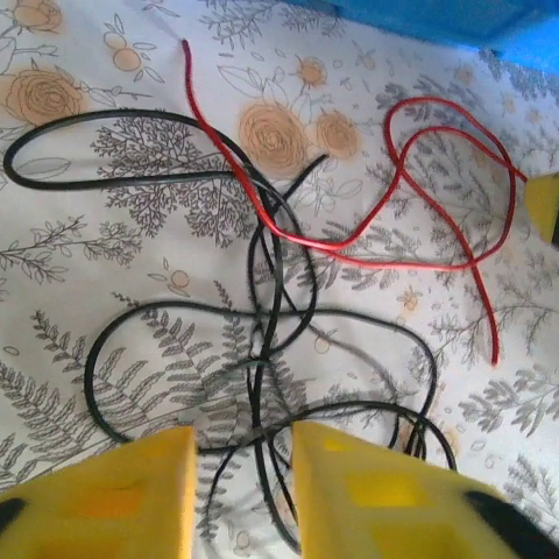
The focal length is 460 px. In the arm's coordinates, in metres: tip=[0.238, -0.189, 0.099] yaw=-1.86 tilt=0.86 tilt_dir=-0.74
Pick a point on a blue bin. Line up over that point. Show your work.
Blue bin: at (551, 35)
Spot straight below the gripper: (140, 436)
Error right in the picture ≈ 0.243 m
Error up in the picture ≈ 0.240 m
Picture right, in the arm's axes = (cos(yaw), sin(yaw)) = (cos(-1.86), sin(-1.86)) = (-0.285, -0.958)
Picture up, in the arm's axes = (-sin(yaw), cos(yaw)) = (0.958, -0.285)
Move = error right * picture right + error up * picture up = 0.243 * (-0.285, -0.958) + 0.240 * (0.958, -0.285) = (0.161, -0.301) m
Target = tip + move = (0.238, -0.189) + (0.161, -0.301) = (0.399, -0.490) m
Length of the move = sqrt(0.161^2 + (-0.301)^2) = 0.341 m
Already lined up (within 0.02 m)? 0.341 >= 0.02, so no
